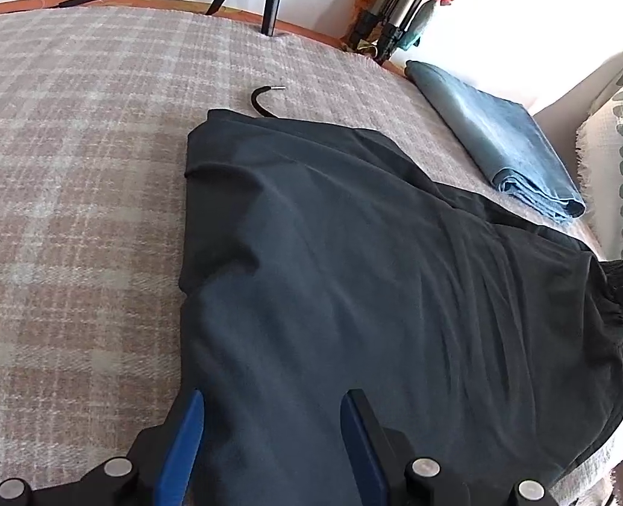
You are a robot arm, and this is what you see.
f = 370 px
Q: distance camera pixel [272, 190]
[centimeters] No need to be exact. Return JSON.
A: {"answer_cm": 17}
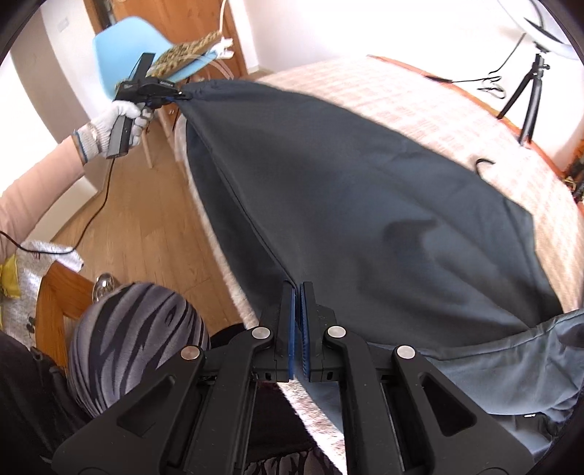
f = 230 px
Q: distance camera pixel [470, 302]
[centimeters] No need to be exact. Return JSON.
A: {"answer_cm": 12}
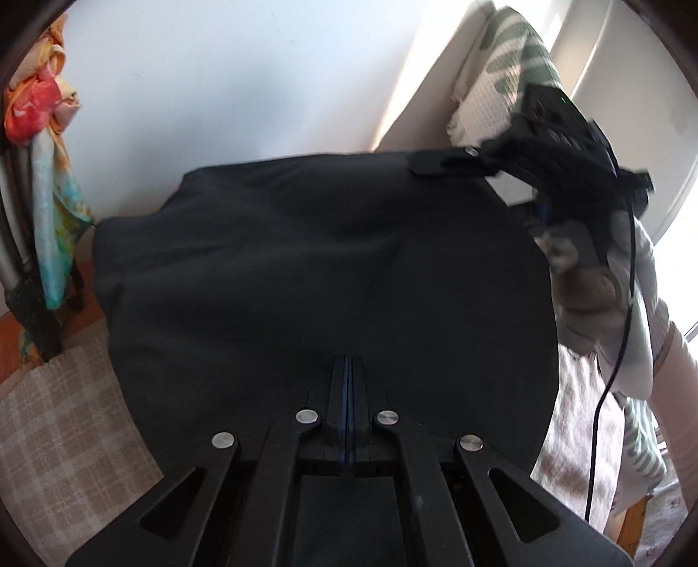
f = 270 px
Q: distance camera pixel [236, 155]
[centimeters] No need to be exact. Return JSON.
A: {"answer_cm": 22}
